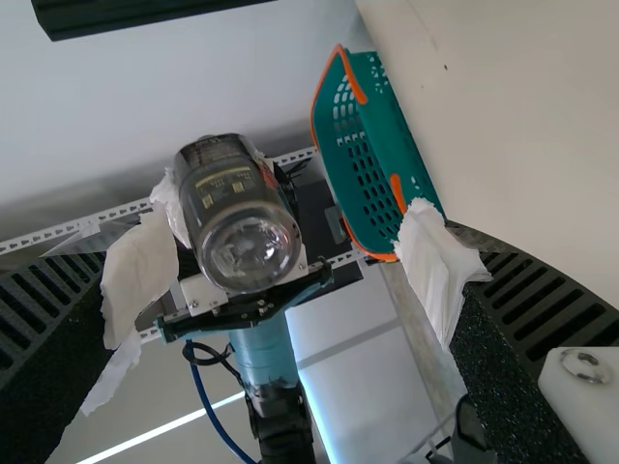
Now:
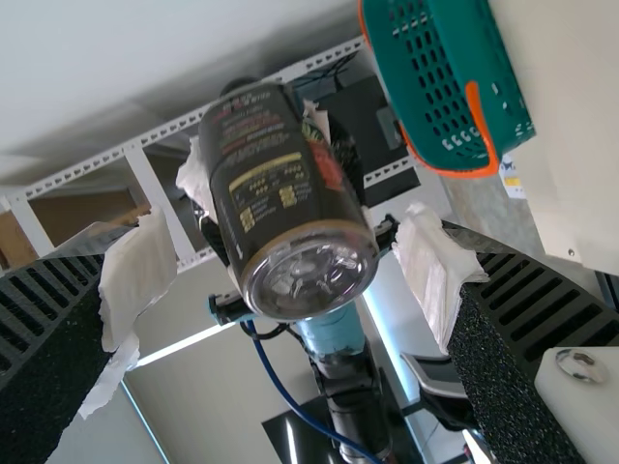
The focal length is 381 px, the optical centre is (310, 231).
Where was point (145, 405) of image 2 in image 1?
out of view
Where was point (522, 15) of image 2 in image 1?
[429, 130]
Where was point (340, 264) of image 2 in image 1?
[273, 245]
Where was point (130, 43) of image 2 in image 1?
[108, 128]
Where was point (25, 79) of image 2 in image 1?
[1, 147]
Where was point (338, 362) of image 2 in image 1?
[271, 395]
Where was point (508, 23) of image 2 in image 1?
[420, 135]
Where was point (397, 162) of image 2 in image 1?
[342, 256]
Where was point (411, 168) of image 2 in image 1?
[354, 262]
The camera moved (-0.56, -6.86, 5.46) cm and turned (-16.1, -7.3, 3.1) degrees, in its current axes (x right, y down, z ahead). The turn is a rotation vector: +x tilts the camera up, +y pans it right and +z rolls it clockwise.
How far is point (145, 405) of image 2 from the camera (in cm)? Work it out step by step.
Match in image 1: out of view, so can't triangulate
Depth ≈ 281.1 cm
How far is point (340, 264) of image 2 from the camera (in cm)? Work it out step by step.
Match in image 1: (273, 245)
Lens distortion: small
Corrected for the turn = (273, 245) rotated by (16.1, 7.3, -3.1) degrees = (319, 137)
Disparity in y = 137 − 264 = -127 px
Pixels from centre = 137 − 231 = -94 px
Depth = (focal length × move down − pixels from centre × move ahead) / disparity = (381 × (-6.86) − (-94) × 5.46) / (-127) = (-2613.66 − (-513.24)) / (-127) = -2100.42 / (-127) = 16.5 cm
